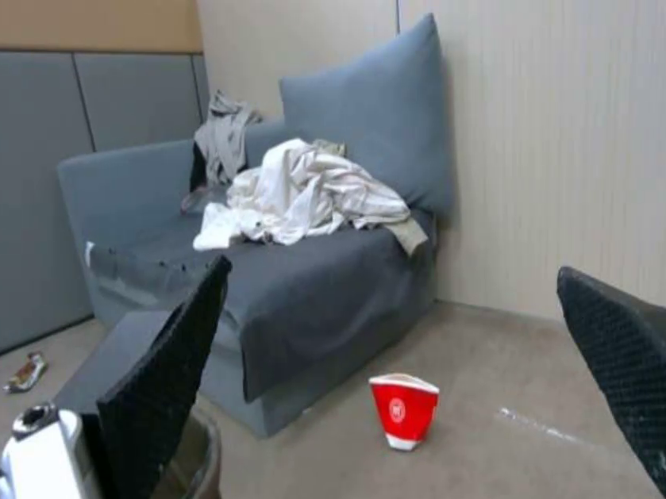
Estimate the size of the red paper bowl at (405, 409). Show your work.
Actual size: about 12.5 cm
Opposite edges: (379, 417), (437, 400)
Apparent size = sqrt((437 - 379)^2 + (417 - 400)^2) = 60 px
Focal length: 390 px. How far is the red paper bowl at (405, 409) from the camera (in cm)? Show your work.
Distance = focal length * actual size / apparent size = 390 * 12.5 / 60 = 81.2 cm
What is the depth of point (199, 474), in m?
0.404
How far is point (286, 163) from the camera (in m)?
1.146
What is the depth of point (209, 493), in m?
0.407
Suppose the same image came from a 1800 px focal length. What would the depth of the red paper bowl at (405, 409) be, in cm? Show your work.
Distance = focal length * actual size / apparent size = 1800 * 12.5 / 60 = 375.0 cm
